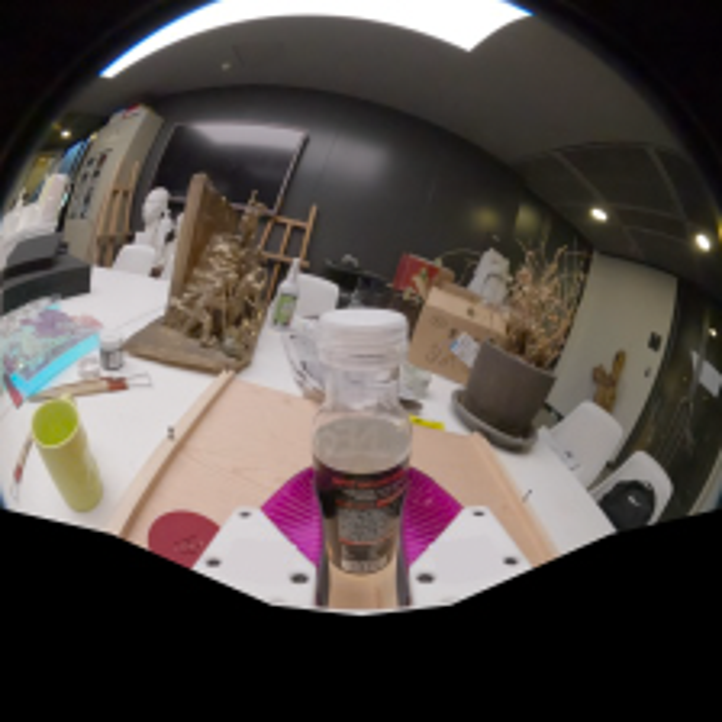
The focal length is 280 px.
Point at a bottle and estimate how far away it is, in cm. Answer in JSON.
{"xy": [362, 433], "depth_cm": 10.2}
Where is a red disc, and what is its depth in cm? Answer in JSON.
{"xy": [182, 536], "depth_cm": 18.7}
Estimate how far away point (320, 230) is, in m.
2.274
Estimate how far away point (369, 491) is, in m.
0.106
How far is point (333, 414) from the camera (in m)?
0.106
